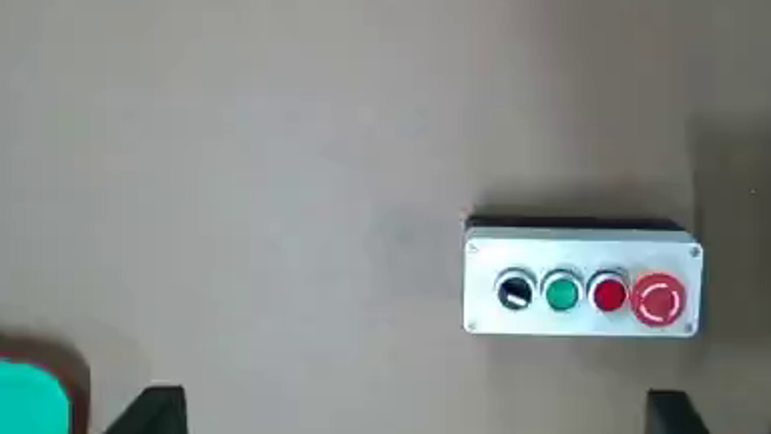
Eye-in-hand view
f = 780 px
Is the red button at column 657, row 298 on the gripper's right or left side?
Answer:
Right.
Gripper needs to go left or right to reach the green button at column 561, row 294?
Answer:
Right.
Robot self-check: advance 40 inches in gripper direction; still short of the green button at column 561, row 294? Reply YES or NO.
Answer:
NO.
